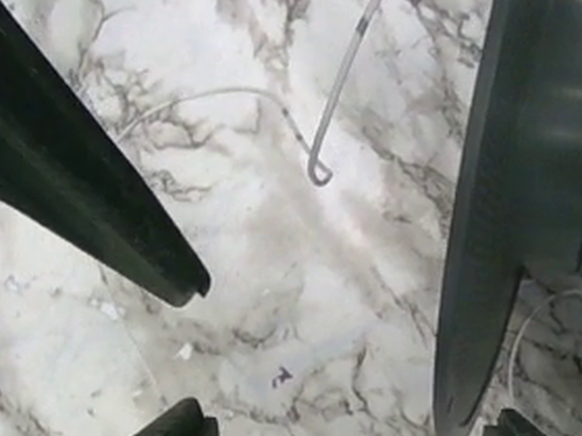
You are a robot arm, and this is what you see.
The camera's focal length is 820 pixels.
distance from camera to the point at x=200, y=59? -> Roughly 16.4 inches.
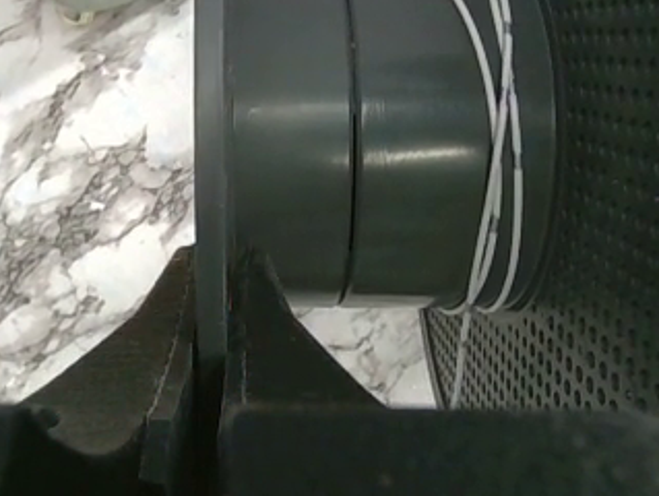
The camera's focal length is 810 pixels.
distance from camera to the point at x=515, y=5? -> Roughly 6.5 inches.
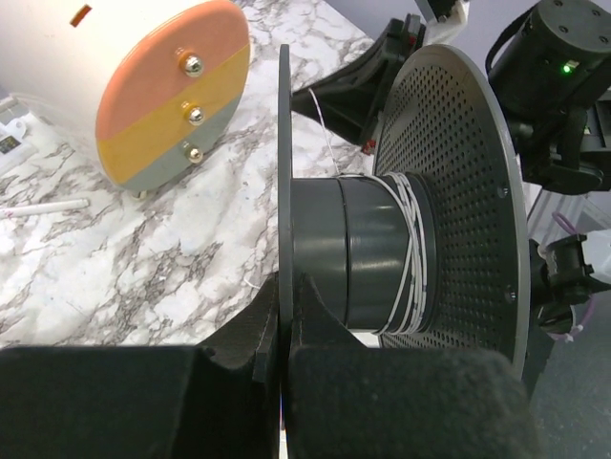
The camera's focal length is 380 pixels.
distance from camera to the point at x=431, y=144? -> Roughly 6.8 inches.
